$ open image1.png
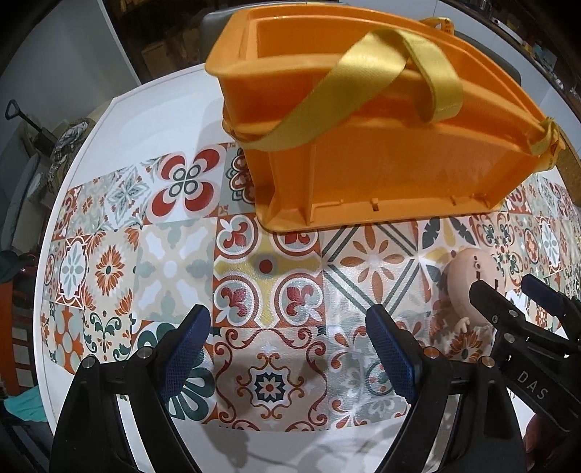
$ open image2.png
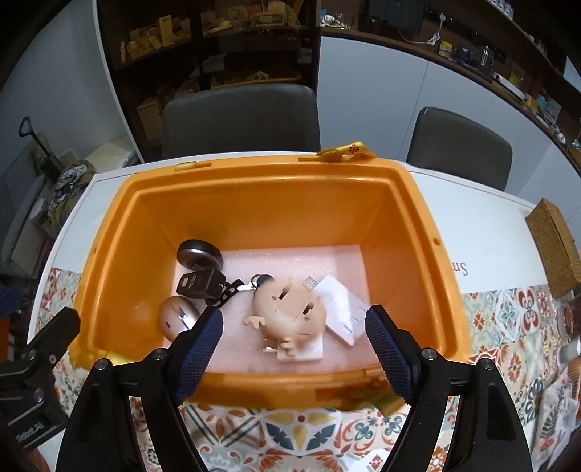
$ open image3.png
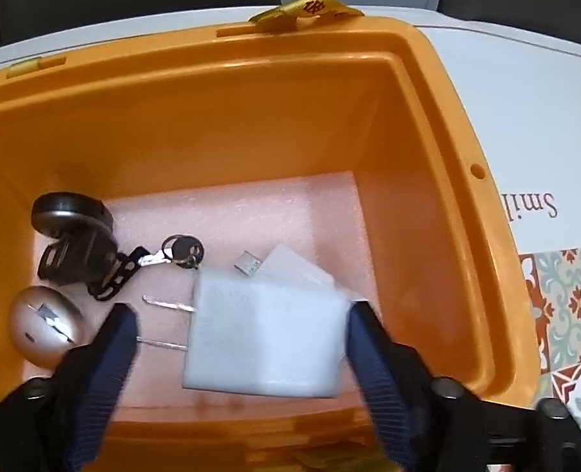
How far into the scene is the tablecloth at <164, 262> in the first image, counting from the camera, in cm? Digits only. 19.1
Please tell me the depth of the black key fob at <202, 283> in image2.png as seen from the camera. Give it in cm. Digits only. 21.7
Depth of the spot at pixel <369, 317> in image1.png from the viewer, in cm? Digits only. 11.0
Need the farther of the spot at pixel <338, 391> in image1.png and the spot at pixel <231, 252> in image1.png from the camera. spot at pixel <231, 252> in image1.png
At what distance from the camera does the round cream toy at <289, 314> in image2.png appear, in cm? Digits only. 19.1
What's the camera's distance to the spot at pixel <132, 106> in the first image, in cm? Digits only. 31.0
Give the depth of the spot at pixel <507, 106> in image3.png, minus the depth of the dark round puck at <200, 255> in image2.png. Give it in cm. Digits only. 11.9
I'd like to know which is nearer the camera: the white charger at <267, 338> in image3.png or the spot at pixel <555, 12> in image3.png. white charger at <267, 338> in image3.png
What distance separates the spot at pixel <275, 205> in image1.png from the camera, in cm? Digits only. 17.1
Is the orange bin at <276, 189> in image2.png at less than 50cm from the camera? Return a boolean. true
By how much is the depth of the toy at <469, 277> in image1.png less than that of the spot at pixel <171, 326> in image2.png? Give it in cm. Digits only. 7.3
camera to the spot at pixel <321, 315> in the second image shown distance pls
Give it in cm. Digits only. 19.7
